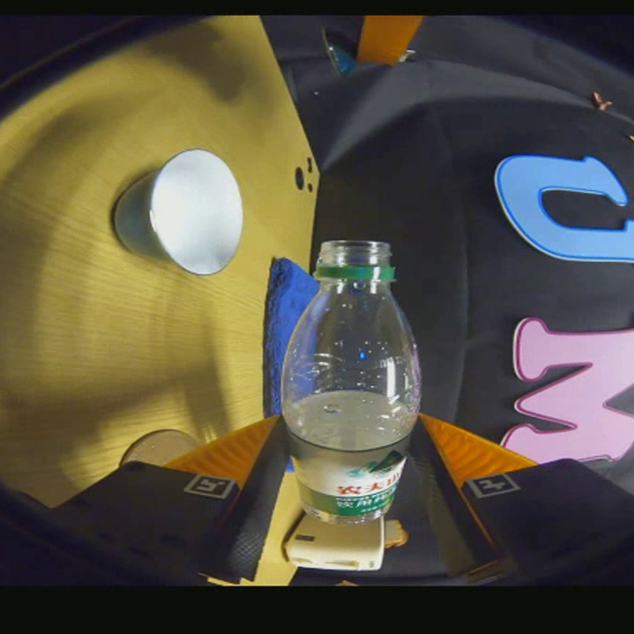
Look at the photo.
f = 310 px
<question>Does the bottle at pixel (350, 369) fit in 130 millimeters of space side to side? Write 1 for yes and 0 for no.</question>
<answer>1</answer>
